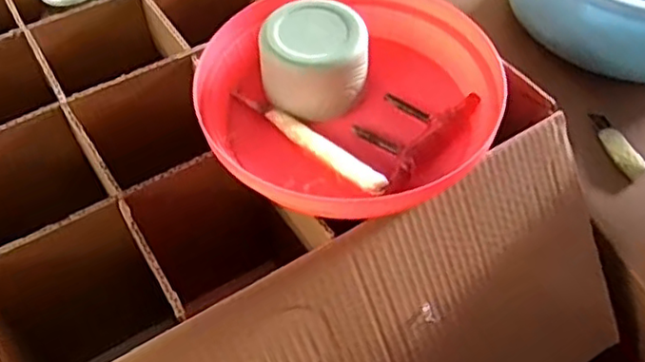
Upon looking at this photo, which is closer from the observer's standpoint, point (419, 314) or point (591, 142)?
point (419, 314)

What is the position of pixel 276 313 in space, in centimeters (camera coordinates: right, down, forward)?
(-3.2, 9.1, 44.7)

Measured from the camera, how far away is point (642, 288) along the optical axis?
0.60m

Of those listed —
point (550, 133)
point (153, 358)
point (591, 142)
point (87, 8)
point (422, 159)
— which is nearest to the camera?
point (153, 358)

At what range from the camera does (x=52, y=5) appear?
653 mm

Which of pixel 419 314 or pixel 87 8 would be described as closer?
pixel 419 314

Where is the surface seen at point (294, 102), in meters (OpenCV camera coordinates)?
(-0.022, -0.062, 0.503)

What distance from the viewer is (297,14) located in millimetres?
498

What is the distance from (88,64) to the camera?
68.7cm

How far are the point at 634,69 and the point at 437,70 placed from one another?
0.961 ft

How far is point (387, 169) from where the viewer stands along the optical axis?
0.48 meters

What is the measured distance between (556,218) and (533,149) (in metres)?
0.07

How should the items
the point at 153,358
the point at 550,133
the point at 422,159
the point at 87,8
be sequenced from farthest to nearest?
1. the point at 87,8
2. the point at 550,133
3. the point at 422,159
4. the point at 153,358

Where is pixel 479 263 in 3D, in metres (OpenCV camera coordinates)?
(0.126, 0.066, 0.517)

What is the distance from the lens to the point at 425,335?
0.51 m

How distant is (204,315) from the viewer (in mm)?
434

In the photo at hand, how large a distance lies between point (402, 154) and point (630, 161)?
33.2 cm

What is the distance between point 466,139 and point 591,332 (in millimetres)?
249

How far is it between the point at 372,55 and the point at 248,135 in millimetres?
128

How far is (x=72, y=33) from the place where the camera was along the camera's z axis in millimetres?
637

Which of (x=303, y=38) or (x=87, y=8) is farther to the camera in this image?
(x=87, y=8)

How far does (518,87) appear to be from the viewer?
554mm

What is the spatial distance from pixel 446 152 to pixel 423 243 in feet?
0.23
